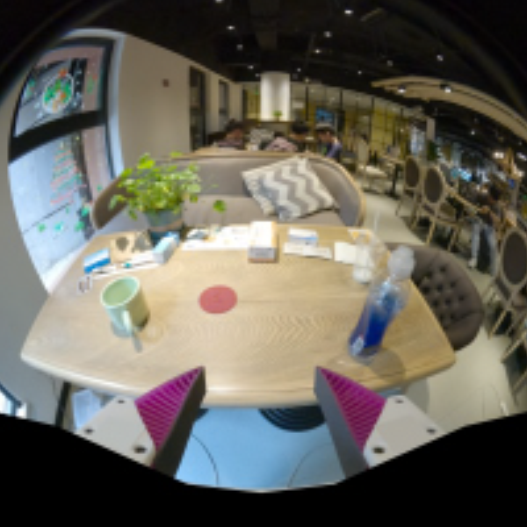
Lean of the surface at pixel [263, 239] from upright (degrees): 88
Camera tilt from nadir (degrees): 54
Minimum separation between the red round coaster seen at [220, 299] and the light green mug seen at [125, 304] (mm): 117
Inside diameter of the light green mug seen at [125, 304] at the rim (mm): 95
